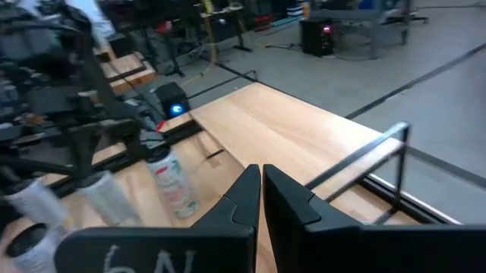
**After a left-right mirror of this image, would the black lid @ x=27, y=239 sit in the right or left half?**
right

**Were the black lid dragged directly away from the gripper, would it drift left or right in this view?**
left

